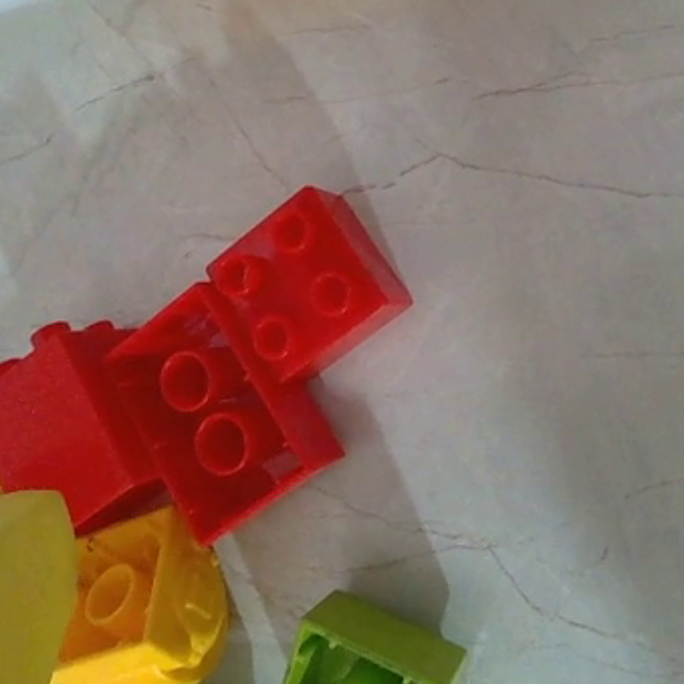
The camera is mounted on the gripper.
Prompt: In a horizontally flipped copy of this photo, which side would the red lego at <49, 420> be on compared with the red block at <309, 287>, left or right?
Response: right

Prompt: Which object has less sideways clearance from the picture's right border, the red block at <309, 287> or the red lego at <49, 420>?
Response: the red block

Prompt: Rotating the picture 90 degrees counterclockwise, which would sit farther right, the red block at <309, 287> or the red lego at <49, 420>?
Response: the red lego

